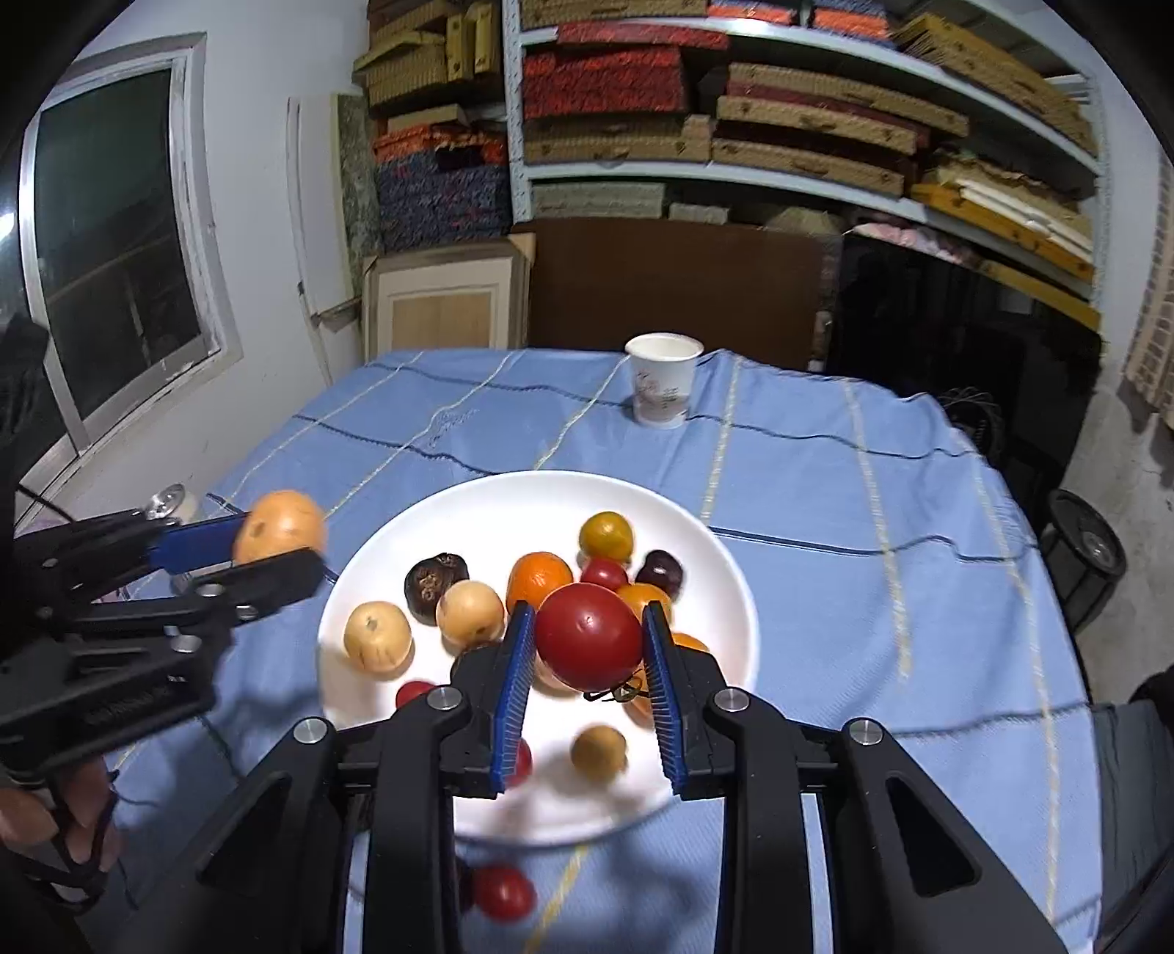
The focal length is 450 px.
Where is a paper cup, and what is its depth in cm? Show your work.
Location: (662, 359)
Opposite edges: (633, 372), (691, 387)
Span in the image = √((691 - 633)² + (387 - 372)²) = 60 px
Physical span ≈ 5.9 cm
Distance from the camera = focal length × physical span / span in the image = 450 × 5.9 / 60 = 44.2 cm
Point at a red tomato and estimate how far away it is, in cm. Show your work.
Location: (593, 643)
Opposite edges: (551, 593), (624, 680)
Span in the image = √((624 - 551)² + (680 - 593)²) = 114 px
Physical span ≈ 3.0 cm
Distance from the camera = focal length × physical span / span in the image = 450 × 3.0 / 114 = 11.8 cm
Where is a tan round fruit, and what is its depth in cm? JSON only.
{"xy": [376, 637], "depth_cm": 22.4}
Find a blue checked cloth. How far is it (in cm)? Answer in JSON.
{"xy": [890, 561], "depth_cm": 29.2}
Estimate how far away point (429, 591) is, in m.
0.264
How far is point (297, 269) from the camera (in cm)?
109.9
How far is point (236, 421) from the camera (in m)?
1.064
